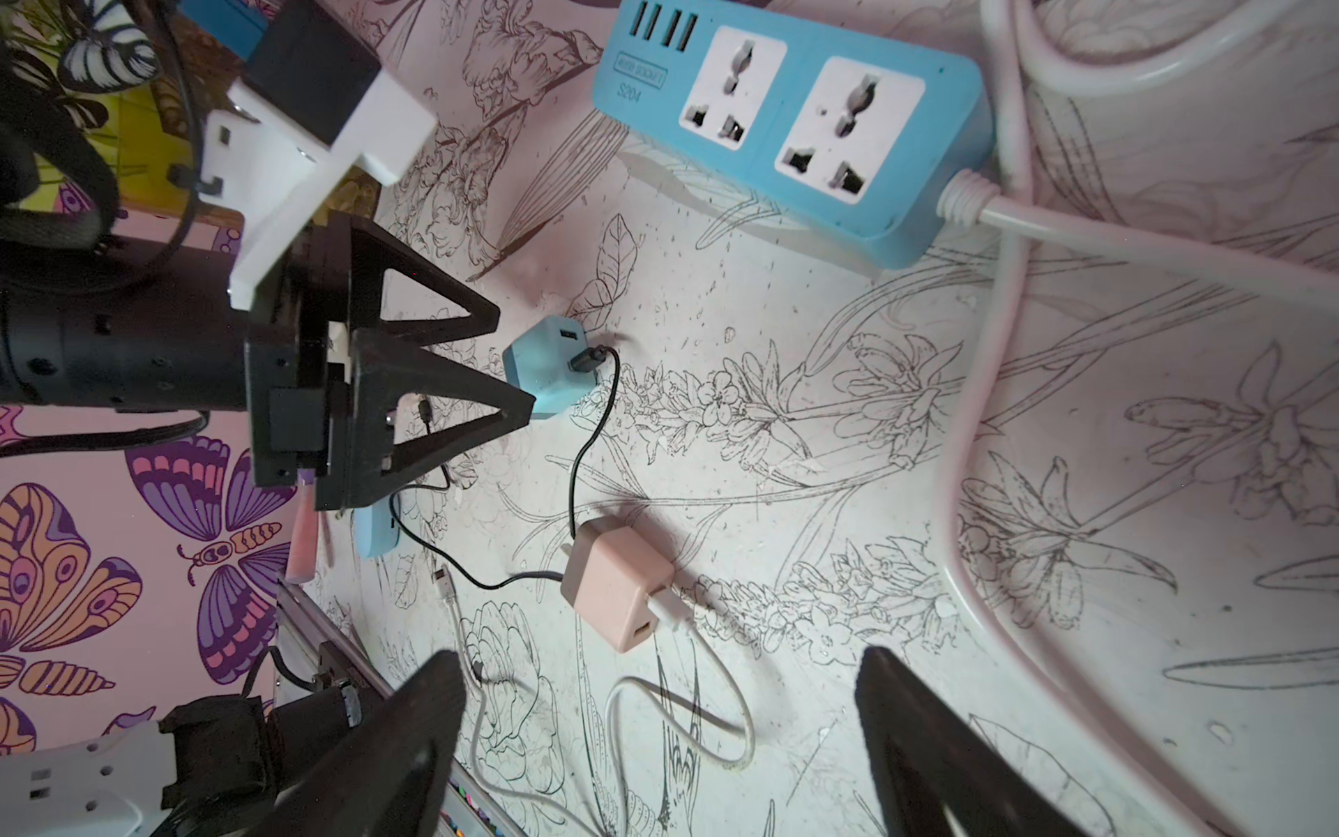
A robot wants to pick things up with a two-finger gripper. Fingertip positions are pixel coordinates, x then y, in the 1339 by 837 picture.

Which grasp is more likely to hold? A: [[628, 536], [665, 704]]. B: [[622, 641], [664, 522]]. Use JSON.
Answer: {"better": "B", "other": "finger_hits_object"}

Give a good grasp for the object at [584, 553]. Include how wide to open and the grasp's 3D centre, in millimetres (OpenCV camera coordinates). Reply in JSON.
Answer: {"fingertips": [[617, 494], [660, 656]], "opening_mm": 73, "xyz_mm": [-10, 73, 227]}

